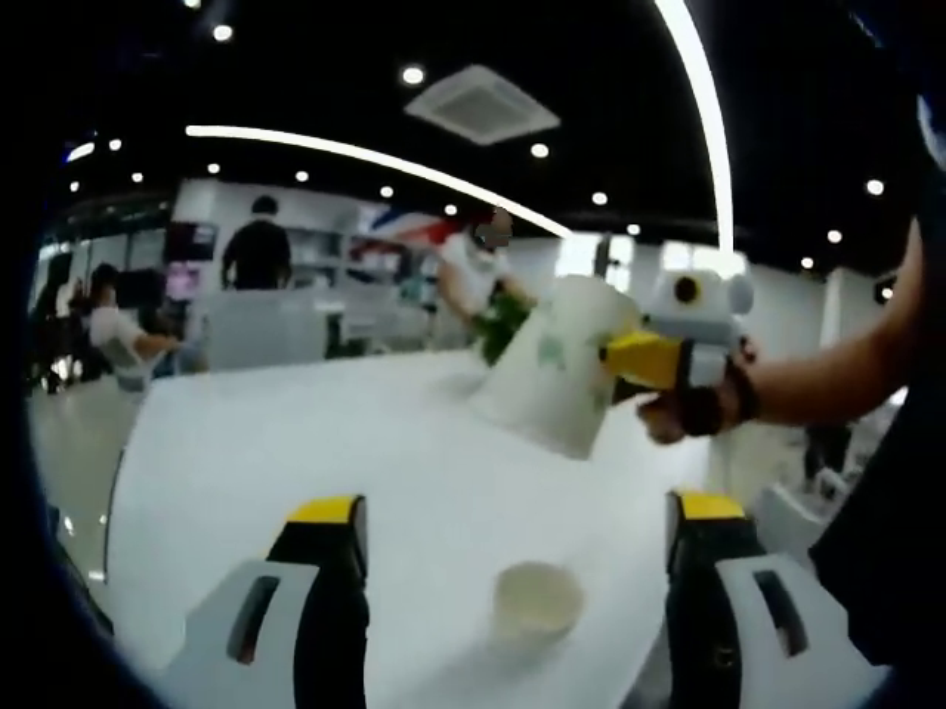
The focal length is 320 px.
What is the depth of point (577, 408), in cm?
14.1
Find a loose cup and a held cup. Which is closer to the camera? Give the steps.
Loose cup: pixel (535, 603), depth ≈ 18.1 cm
Held cup: pixel (550, 377), depth ≈ 14.0 cm
Depths: 14.0 < 18.1
Closer: held cup
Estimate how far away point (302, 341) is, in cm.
98.5
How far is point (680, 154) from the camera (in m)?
2.438
